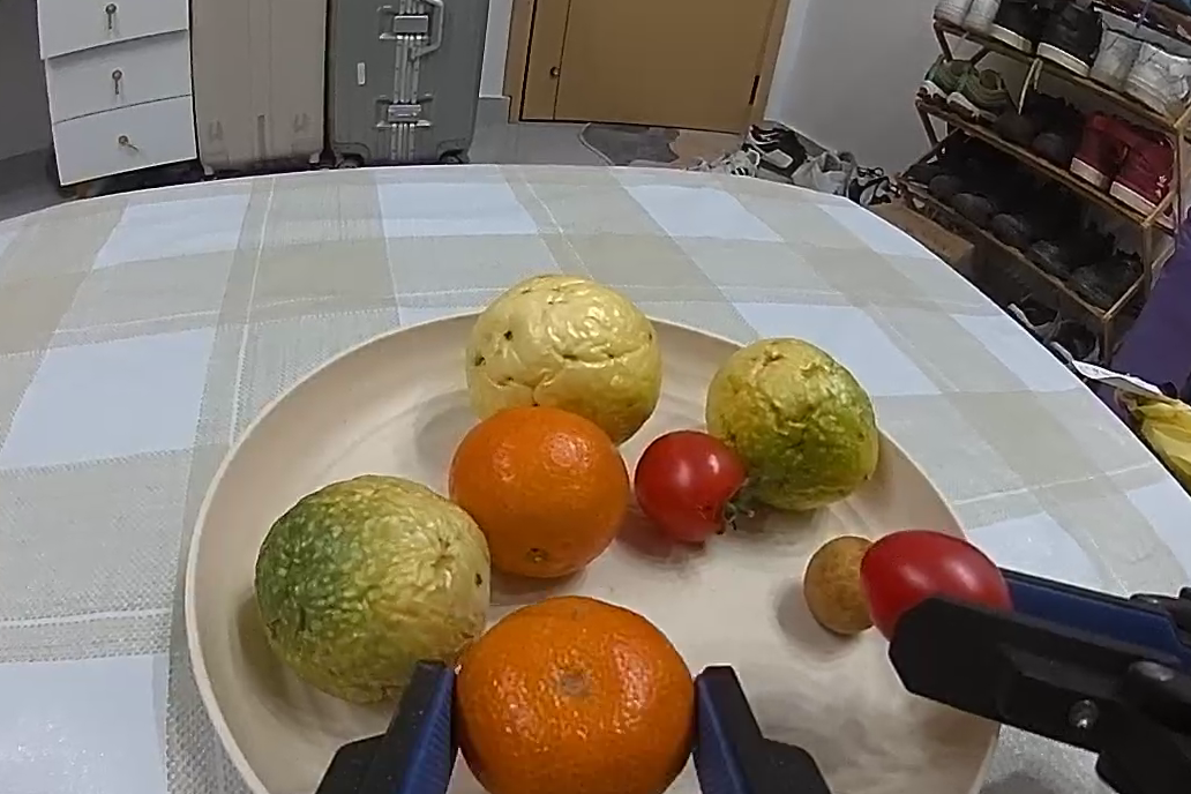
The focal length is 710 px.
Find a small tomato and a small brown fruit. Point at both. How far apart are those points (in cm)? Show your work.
Small tomato: pixel (688, 485), depth ≈ 17.6 cm
Small brown fruit: pixel (838, 585), depth ≈ 16.3 cm
Offset in the image plane ≈ 4.3 cm
Depth offset = 17.6 − 16.3 = 1.3 cm
Straight-line distance = √(offset in the image plane² + depth offset²) = √(4.3² + 1.3²) = 4.5 cm
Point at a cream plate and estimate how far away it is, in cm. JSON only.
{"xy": [212, 571], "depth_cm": 13.8}
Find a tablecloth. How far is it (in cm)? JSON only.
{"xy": [16, 421], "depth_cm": 19.1}
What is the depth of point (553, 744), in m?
0.102
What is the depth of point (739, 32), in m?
1.945
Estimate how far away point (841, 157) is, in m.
1.797
